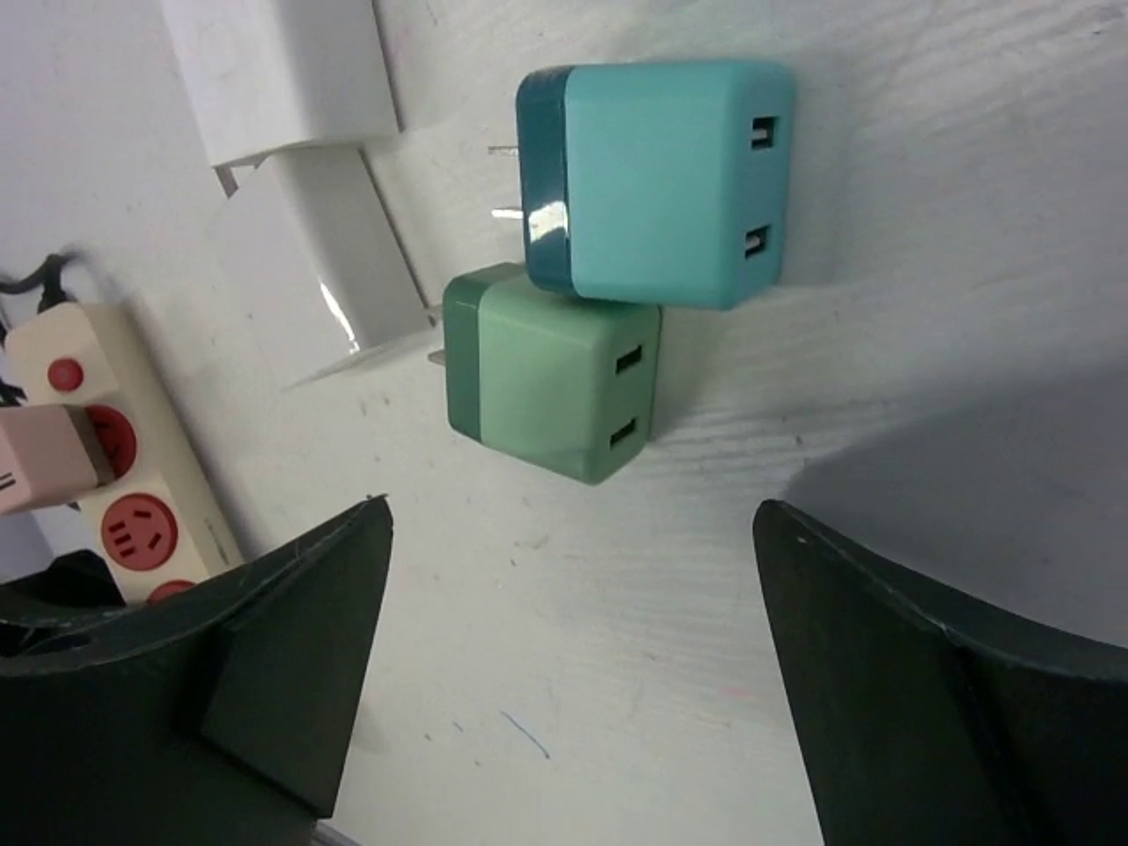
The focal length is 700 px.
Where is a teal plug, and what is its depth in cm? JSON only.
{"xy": [656, 166], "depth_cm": 11.4}
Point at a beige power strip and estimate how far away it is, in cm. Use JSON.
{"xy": [159, 520], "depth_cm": 31.5}
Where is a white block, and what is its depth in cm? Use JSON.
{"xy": [279, 74], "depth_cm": 15.9}
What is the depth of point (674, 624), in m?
0.197
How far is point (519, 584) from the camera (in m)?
0.232
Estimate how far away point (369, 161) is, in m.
0.193
